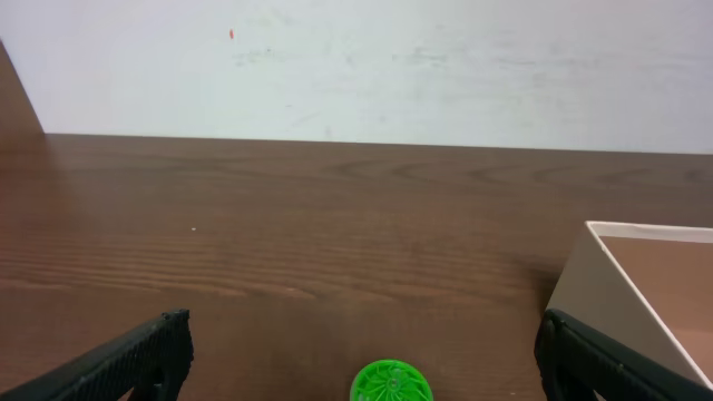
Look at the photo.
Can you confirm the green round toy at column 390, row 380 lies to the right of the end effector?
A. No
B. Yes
B
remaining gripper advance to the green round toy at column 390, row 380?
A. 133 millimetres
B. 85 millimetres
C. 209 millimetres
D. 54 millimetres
B
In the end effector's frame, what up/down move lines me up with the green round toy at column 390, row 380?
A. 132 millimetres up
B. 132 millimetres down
B
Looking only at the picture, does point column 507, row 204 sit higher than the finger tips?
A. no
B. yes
B
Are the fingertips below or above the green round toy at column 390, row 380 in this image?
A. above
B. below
A
